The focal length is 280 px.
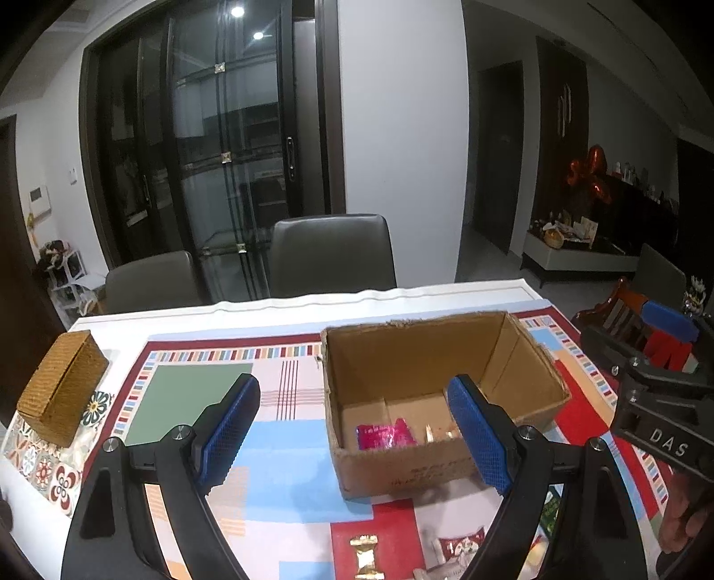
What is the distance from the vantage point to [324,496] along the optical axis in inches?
10.47

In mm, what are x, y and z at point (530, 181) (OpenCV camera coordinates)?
(1605, -1102, 1936)

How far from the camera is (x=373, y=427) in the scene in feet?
0.989

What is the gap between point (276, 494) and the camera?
0.869 ft

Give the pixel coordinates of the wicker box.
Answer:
(63, 388)

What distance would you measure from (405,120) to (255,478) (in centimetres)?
130.1

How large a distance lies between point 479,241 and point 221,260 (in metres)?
2.648

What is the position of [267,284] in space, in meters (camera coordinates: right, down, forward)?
(-0.510, -0.109, 1.576)

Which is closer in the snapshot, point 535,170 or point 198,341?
point 198,341

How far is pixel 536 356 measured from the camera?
25.4 cm

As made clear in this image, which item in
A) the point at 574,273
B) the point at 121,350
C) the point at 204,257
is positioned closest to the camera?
the point at 121,350

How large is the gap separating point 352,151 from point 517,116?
2105 mm

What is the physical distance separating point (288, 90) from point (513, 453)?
4.599 ft

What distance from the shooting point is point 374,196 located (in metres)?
1.199

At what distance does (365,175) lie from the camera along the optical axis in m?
1.140

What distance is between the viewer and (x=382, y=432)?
0.964 feet

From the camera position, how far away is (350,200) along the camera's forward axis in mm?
1204

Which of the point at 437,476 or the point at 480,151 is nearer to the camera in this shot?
the point at 437,476

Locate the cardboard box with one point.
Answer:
(442, 402)
